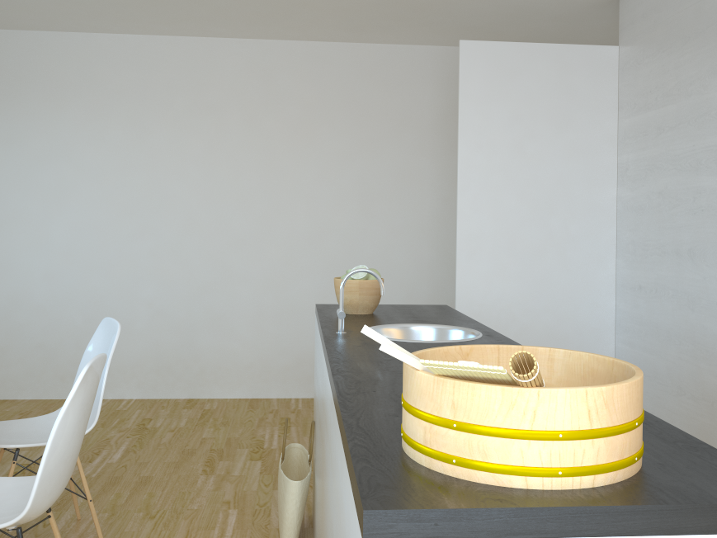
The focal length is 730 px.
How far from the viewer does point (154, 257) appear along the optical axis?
544 cm

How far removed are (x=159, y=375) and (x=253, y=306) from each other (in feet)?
2.81

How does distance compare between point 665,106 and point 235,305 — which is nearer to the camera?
point 665,106

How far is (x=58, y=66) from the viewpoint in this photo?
5.30 meters

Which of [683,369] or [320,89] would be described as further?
[320,89]

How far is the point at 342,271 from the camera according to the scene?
18.2 feet

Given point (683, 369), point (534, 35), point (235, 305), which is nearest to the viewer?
point (683, 369)

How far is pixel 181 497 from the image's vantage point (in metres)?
3.56

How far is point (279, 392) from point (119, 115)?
238cm

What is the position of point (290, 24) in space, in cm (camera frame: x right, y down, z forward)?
(-47, -170, 498)

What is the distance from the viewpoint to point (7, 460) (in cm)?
407

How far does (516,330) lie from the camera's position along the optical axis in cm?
431

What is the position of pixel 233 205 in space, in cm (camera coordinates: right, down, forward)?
(-94, -48, 546)

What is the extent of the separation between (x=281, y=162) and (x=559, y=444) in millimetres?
4662

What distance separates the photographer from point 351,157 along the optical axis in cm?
551

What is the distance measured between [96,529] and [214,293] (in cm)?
268

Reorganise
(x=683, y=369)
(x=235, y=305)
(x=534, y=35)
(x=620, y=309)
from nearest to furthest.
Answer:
(x=683, y=369) < (x=620, y=309) < (x=534, y=35) < (x=235, y=305)

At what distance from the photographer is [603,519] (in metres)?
0.96

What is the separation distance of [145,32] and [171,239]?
1535mm

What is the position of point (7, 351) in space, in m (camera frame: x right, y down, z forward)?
(-2.56, 0.60, 5.39)

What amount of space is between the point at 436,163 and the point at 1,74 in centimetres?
329

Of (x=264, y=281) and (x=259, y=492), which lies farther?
(x=264, y=281)

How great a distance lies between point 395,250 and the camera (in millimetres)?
5585
